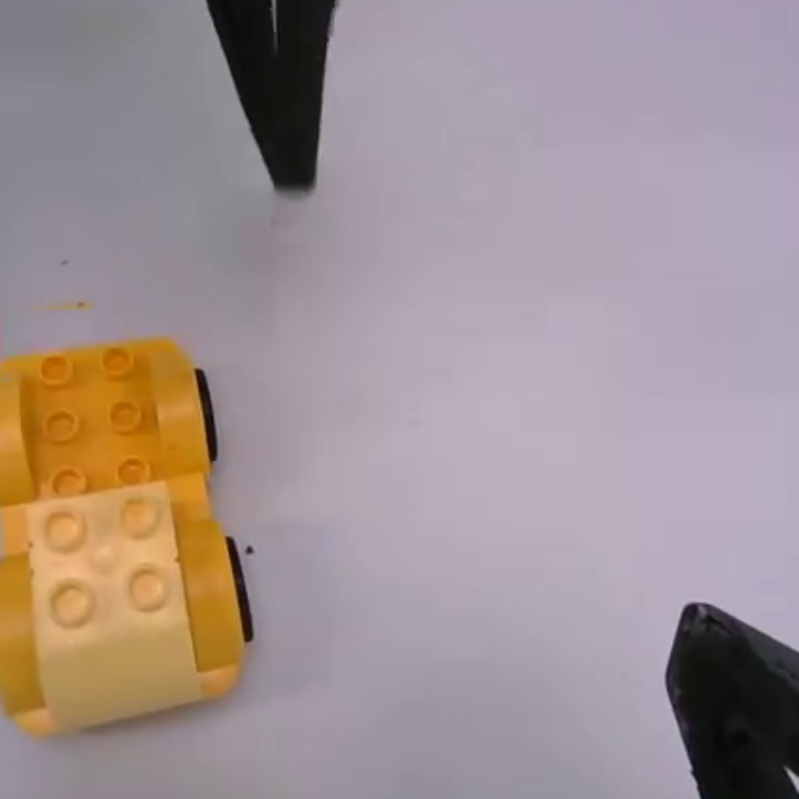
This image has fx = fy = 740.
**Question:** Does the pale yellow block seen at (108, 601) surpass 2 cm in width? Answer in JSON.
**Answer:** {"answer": true}

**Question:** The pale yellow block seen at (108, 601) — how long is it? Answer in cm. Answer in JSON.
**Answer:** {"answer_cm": 5.0}

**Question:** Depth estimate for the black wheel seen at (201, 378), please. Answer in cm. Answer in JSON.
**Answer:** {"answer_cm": 20.3}

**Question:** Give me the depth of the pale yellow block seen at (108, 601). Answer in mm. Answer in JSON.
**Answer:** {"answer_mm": 156}

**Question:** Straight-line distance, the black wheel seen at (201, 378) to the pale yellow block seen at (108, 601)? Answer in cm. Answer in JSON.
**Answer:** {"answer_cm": 6.8}

